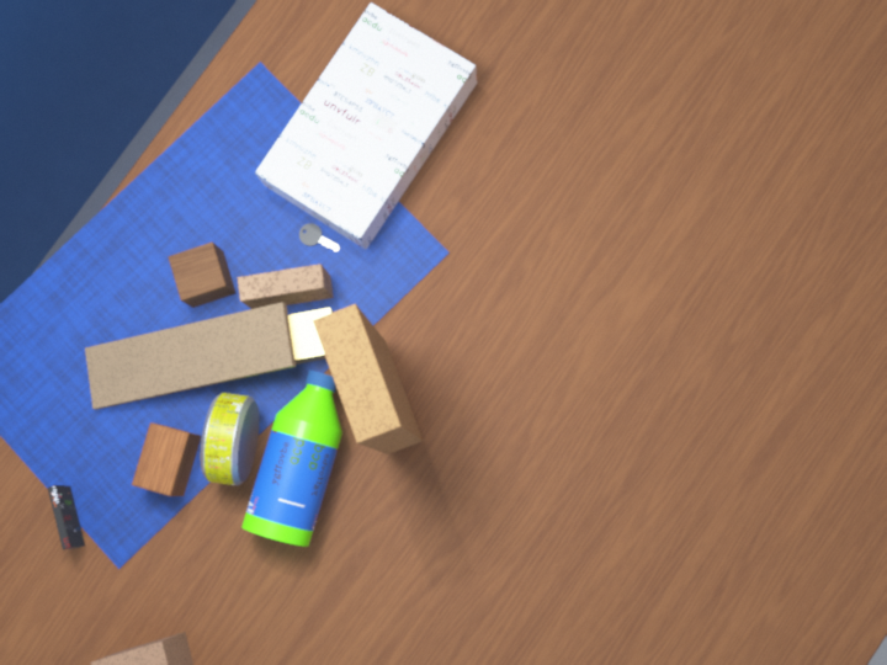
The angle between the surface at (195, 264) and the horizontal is 0°.
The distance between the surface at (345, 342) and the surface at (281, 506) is 22 centimetres.
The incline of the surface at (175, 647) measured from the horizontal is 90°.
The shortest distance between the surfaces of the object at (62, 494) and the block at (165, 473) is 7 centimetres.
